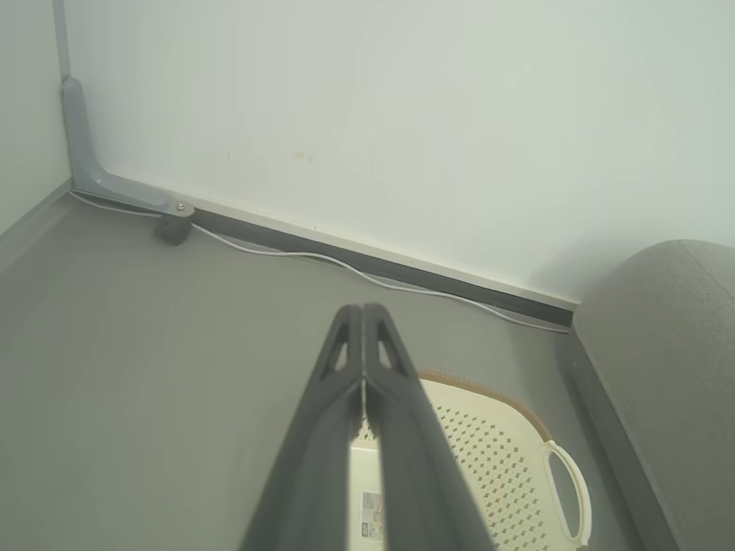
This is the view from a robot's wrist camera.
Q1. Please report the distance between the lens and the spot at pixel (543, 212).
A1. 75.4 centimeters from the camera.

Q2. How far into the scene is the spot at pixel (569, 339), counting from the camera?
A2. Approximately 75.6 centimeters.

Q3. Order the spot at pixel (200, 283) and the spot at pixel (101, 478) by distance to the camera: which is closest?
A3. The spot at pixel (101, 478) is nearer the lens.

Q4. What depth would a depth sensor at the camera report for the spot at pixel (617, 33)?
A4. It's 56.0 centimeters away.

